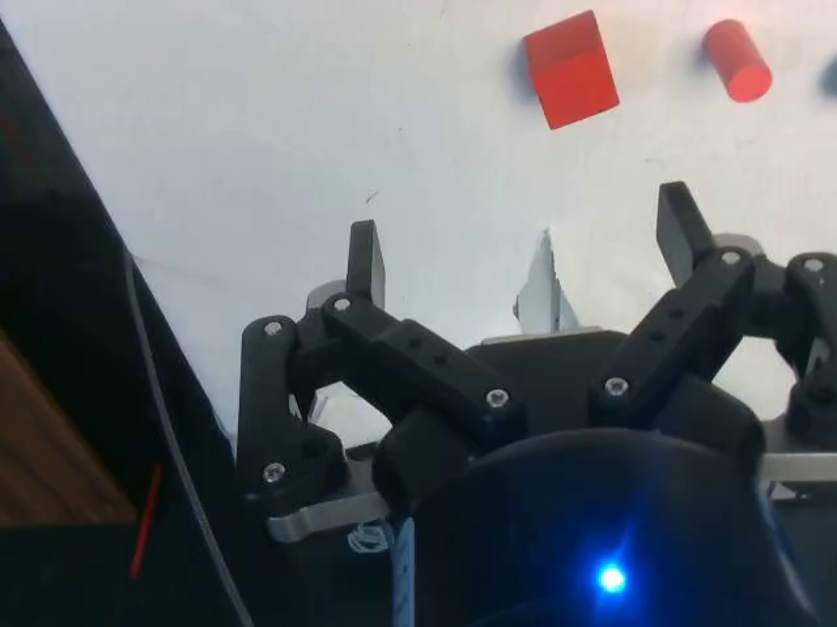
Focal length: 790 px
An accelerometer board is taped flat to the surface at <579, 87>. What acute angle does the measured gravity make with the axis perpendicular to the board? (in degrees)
2
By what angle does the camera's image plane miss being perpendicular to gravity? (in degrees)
48
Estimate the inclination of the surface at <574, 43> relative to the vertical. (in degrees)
1
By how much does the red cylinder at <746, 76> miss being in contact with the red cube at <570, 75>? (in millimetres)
64
